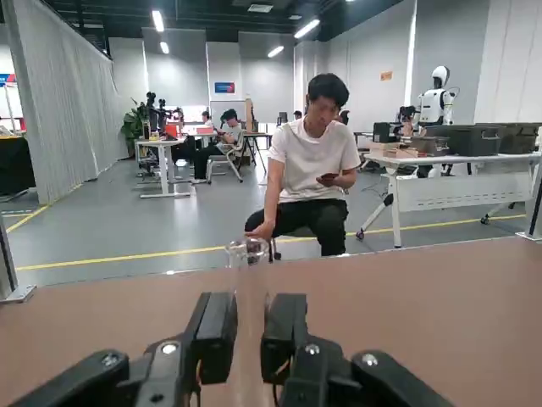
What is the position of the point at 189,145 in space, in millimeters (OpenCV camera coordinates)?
(-1359, -992, 5274)

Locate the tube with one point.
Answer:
(246, 323)

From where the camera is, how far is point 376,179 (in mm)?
5322

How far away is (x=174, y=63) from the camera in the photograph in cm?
629.9

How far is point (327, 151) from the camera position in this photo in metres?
1.578

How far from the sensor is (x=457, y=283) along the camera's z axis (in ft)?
1.896

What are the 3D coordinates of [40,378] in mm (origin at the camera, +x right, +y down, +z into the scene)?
(-270, 198, 376)

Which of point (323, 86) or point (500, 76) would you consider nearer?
point (323, 86)

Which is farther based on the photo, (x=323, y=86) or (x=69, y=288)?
(x=323, y=86)

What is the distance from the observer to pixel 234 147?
4.995 metres

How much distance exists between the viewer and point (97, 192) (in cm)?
468.0

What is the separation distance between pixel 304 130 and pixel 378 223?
6.403 feet

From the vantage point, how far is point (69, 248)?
271.0 cm

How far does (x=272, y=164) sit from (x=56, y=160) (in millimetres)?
3973

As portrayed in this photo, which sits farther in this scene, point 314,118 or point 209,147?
point 209,147

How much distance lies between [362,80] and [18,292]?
6724mm

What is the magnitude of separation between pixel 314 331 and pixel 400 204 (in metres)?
2.305

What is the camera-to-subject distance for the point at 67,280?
2.194 meters
